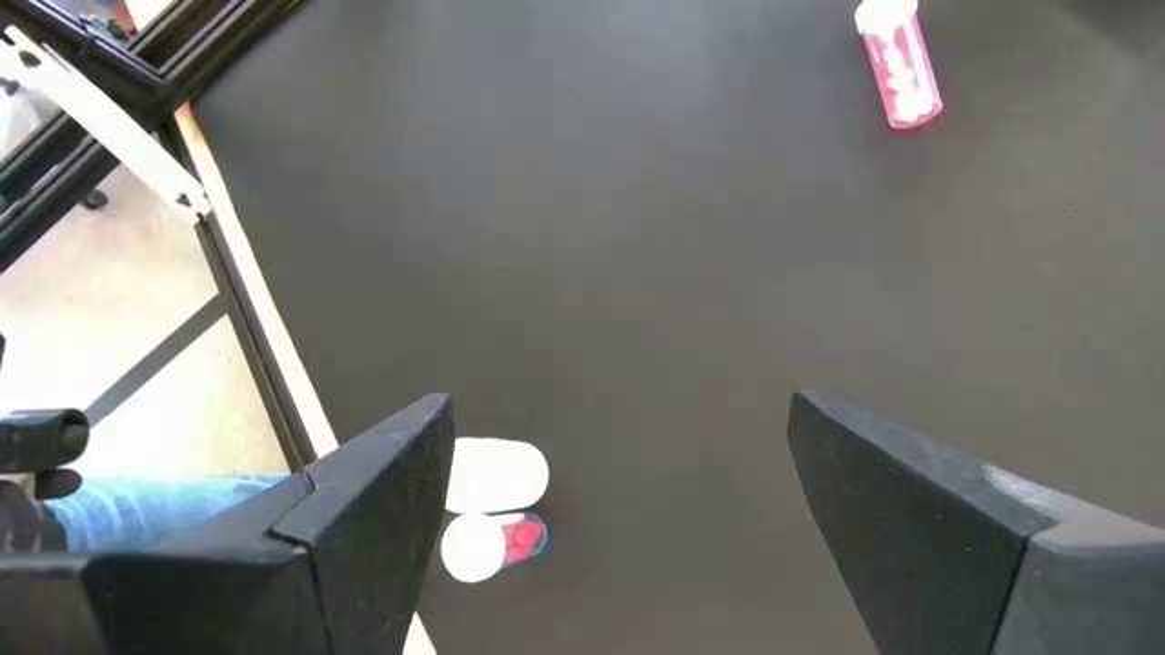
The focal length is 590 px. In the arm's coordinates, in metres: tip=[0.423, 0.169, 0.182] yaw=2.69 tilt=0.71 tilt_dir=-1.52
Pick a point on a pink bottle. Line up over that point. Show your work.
Pink bottle: at (896, 60)
Going straight down, the gripper lands at: (756, 457)
Error right in the image ≈ 0.078 m
Error up in the image ≈ 0.181 m
Image right, in the arm's axes = (cos(yaw), sin(yaw)) = (cos(2.69), sin(2.69)) = (-0.900, 0.436)
Image up, in the arm's axes = (-sin(yaw), cos(yaw)) = (-0.436, -0.900)
Move = error right × image right + error up × image up = 0.078 × (-0.900, 0.436) + 0.181 × (-0.436, -0.900) = (-0.149, -0.129) m
Target = tip + move = (0.423, 0.169) + (-0.149, -0.129) = (0.274, 0.040) m
Length of the move = √((-0.149)² + (-0.129)²) = 0.197 m
Lined up to begin with (within 0.02 m)? 0.197 ≥ 0.02, so no
